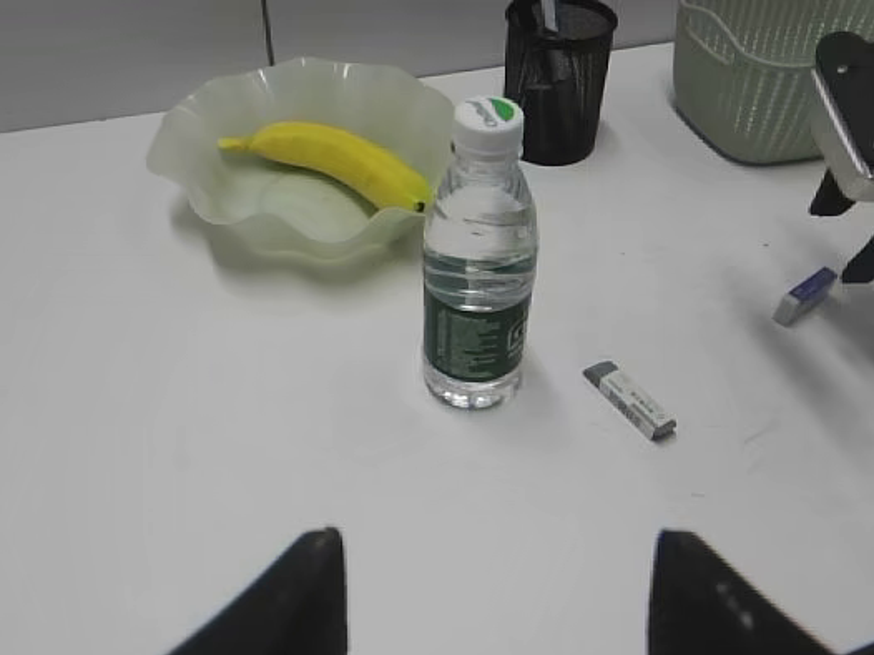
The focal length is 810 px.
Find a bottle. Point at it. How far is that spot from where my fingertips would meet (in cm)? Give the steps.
Where the fingertips would meet: pixel (497, 611), depth ~ 12.0 cm
Bottle: pixel (479, 276), depth ~ 39.8 cm
Forward = object depth - fingertip depth = 39.8 - 12.0 = 27.8 cm
Right of the fingertips ~ -0.2 cm
Down from the fingertips ~ -8.1 cm
Distance = sqrt(forward**2 + right**2 + down**2) = sqrt(27.8**2 + (-0.2)**2 + (-8.1)**2) = 29.0 cm
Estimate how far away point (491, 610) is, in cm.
38.4
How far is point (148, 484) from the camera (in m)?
0.421
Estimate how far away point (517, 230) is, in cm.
39.0
